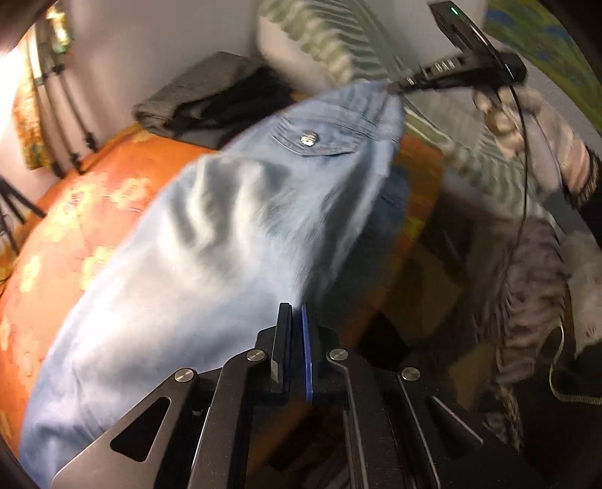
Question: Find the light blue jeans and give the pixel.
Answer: x=210, y=233

